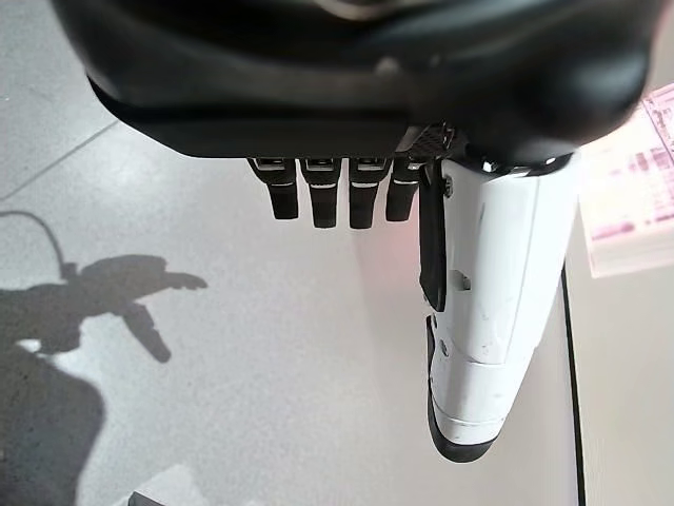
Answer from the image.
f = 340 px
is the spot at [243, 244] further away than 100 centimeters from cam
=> no
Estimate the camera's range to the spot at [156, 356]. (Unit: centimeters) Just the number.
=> 53.9
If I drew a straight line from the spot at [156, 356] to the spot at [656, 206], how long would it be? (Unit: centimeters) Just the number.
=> 195.7
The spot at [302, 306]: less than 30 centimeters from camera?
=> no
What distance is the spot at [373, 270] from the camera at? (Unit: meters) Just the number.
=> 0.874
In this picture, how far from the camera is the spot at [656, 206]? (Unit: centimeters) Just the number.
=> 149.8
